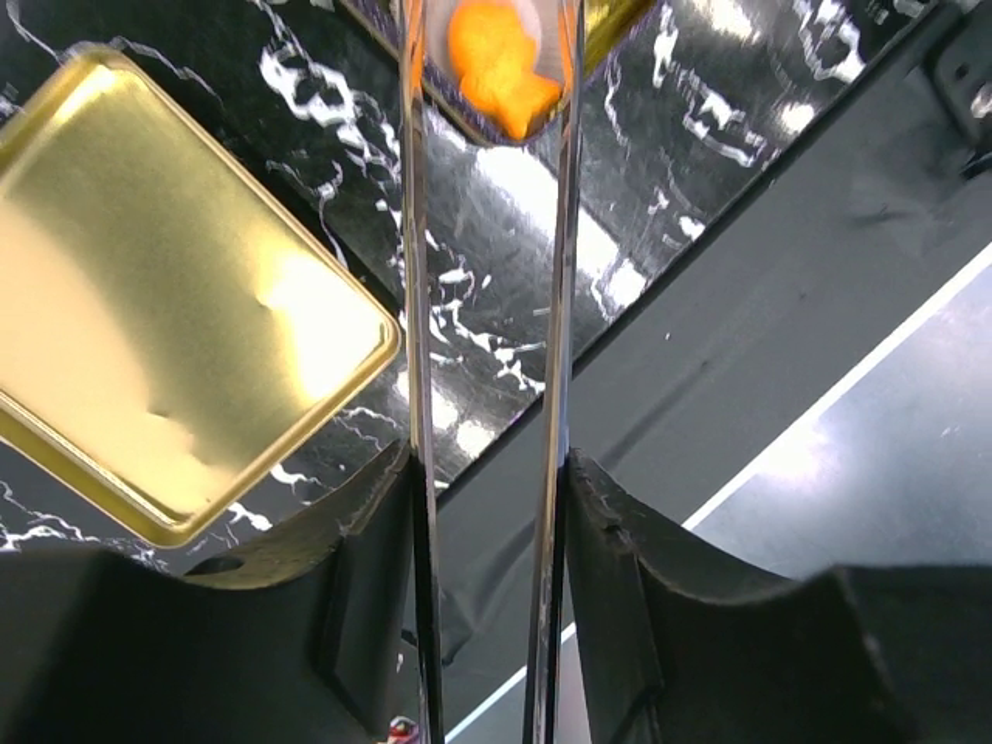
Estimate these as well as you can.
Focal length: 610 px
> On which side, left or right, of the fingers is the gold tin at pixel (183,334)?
Pretty sure it's left.
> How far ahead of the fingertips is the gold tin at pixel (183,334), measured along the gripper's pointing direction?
About 121mm.
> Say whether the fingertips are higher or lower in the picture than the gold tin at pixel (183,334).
In the picture, the fingertips appear lower than the gold tin at pixel (183,334).
